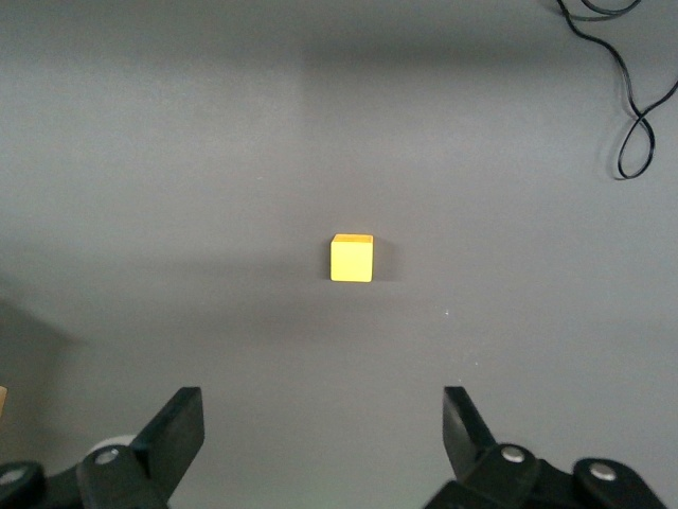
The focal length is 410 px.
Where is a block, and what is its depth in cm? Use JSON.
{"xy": [352, 259], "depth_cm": 50.4}
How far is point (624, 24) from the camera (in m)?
0.47
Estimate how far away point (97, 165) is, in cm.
55.8
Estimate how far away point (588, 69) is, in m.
0.48
